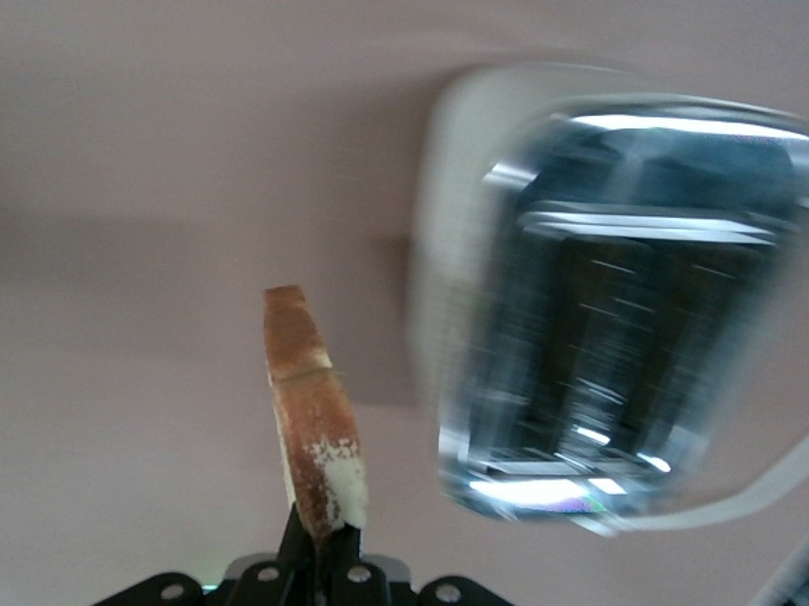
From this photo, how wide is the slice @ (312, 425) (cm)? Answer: About 2.1 cm
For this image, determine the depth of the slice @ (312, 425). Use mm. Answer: About 140 mm
